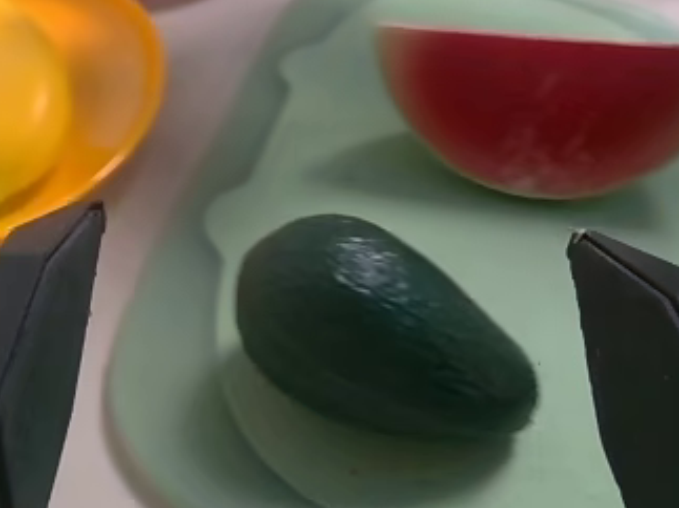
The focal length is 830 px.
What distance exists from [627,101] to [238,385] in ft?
0.546

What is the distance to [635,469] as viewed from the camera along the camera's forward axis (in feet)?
0.354

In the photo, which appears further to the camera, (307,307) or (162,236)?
(162,236)

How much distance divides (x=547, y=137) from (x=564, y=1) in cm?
15.9

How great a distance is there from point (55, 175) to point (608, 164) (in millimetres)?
206

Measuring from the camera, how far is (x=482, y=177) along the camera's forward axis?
0.323 m

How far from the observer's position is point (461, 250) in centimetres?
30.8

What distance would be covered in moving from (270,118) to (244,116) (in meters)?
0.011

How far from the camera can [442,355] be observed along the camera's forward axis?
0.728ft

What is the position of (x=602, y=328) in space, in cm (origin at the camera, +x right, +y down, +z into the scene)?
(3.6, 1.0, 11.9)

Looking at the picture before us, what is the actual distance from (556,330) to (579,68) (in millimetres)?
91

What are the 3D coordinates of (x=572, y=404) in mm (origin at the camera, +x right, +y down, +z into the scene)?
(72, 46, 269)

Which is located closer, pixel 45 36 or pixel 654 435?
pixel 654 435

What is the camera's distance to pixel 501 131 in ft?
1.005

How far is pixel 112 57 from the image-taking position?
34.9 cm

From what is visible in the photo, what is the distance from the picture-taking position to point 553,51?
291 millimetres

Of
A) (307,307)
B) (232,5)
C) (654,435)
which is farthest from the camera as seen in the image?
(232,5)

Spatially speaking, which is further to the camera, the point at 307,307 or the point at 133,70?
the point at 133,70

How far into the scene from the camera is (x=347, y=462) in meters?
0.246

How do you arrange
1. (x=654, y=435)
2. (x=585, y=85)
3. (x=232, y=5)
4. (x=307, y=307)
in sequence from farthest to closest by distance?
1. (x=232, y=5)
2. (x=585, y=85)
3. (x=307, y=307)
4. (x=654, y=435)

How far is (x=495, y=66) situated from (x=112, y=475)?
7.38 inches

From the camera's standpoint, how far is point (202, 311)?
0.278m

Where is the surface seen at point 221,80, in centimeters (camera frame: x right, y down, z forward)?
(-5.3, -7.7, 36.3)
